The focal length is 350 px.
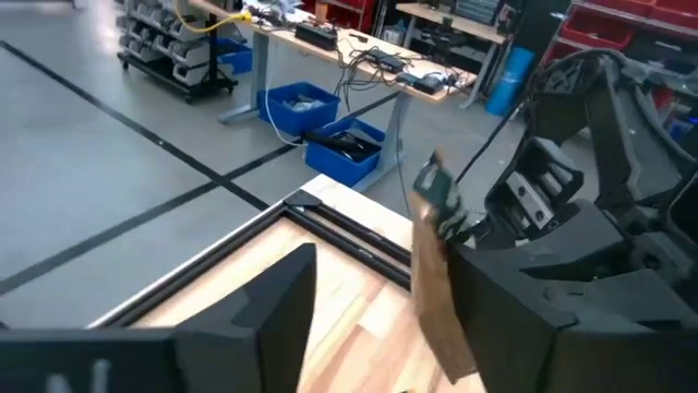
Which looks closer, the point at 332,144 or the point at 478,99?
the point at 332,144

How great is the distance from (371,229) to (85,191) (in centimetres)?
182.5

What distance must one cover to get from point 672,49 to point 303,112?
3.724 meters

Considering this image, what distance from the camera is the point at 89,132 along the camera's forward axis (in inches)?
88.86

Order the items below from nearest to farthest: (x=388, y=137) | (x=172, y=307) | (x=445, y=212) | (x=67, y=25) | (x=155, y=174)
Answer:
(x=445, y=212) → (x=172, y=307) → (x=155, y=174) → (x=388, y=137) → (x=67, y=25)

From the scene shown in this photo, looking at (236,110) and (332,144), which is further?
(236,110)

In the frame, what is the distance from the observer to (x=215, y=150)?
2413mm

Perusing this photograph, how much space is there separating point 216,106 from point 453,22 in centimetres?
287.9

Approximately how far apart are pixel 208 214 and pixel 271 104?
3.879 feet

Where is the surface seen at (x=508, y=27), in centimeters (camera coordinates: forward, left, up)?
(397.7, -178.3, 195.2)

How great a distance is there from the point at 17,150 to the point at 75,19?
267.3 centimetres

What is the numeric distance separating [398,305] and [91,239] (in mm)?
1622

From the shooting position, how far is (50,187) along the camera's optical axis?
1815mm

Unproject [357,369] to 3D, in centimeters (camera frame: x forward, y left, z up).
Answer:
(50.2, -0.8, -24.2)

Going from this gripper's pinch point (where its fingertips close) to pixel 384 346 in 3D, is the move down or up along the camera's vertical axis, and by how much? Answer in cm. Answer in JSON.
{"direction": "down", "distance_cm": 20.6}

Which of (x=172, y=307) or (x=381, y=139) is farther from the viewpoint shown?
(x=381, y=139)

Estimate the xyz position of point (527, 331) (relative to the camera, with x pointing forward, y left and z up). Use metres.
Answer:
(0.066, -0.033, -0.025)

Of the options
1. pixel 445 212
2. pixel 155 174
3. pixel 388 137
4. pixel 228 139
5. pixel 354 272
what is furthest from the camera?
pixel 228 139

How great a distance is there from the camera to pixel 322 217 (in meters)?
0.733

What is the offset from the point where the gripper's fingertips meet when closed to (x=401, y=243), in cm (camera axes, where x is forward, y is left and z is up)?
(62.3, -9.3, -7.2)

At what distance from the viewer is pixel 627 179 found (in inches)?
10.22

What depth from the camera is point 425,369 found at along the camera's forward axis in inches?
20.62

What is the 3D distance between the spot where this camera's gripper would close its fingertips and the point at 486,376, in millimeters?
41

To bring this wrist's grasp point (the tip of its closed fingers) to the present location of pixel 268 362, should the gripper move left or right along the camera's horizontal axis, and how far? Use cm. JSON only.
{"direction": "left", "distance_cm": 2.5}

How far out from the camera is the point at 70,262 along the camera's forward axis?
1487 millimetres

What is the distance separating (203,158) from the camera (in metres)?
2.299

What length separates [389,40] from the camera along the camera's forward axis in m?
4.513
